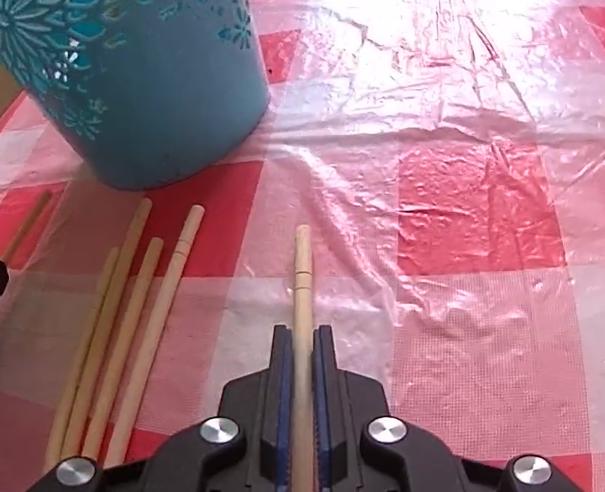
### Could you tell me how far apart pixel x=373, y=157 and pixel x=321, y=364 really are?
0.095 m

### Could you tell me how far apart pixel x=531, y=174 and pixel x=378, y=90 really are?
0.081 m

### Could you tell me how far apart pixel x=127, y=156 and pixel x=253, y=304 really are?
0.086 m

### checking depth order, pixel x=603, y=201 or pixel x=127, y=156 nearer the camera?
Pixel x=603, y=201

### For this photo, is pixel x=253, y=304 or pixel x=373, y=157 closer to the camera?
Pixel x=253, y=304

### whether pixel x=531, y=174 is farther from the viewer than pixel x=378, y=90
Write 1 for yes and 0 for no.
0

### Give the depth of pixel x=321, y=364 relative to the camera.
0.105 m

